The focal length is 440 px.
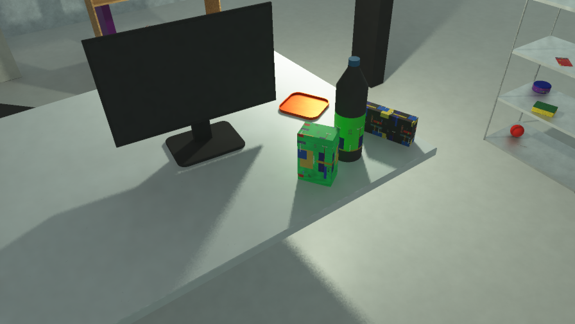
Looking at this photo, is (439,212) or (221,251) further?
(439,212)

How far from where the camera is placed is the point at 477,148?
234.6 cm

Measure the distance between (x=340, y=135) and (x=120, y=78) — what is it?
61.6 centimetres

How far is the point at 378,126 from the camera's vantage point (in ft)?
4.540

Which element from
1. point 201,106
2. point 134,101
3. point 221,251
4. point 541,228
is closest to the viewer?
point 221,251

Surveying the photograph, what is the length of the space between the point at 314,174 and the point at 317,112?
36.7 centimetres

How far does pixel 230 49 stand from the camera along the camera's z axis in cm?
125.3

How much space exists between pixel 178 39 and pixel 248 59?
0.222 metres

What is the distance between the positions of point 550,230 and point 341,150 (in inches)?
46.70

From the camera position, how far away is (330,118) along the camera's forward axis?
1494mm

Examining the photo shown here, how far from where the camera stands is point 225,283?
1.706 m

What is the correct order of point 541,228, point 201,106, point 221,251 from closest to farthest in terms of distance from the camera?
point 221,251, point 201,106, point 541,228

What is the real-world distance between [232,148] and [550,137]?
189.8 cm

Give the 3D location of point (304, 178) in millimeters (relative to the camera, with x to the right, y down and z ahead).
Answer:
(48, 46, 1239)

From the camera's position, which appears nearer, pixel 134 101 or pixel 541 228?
pixel 134 101

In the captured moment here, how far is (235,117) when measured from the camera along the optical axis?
1514 mm

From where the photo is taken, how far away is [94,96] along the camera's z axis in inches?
65.07

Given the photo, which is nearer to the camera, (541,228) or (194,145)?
(194,145)

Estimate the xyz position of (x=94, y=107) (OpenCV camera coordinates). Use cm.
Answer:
(-69.8, -19.6, 158.7)

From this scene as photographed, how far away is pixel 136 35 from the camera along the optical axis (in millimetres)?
1105

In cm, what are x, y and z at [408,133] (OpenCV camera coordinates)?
(36.7, -8.7, 133.1)

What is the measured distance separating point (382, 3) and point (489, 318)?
177.6 cm

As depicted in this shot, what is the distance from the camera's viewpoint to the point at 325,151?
3.780ft
